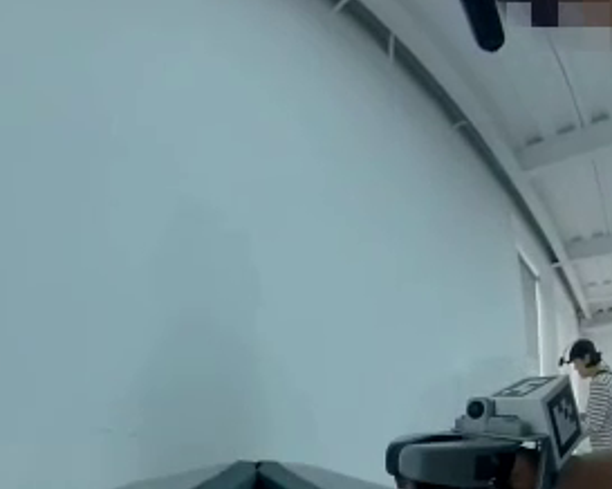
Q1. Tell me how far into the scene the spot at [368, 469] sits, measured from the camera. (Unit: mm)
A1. 749 mm.

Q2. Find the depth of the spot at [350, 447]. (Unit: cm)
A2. 73.0 cm.

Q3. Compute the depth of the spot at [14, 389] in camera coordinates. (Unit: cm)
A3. 34.8 cm.

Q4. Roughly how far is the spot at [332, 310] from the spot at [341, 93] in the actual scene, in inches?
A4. 29.6 in.

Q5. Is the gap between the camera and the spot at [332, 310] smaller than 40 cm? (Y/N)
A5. N.

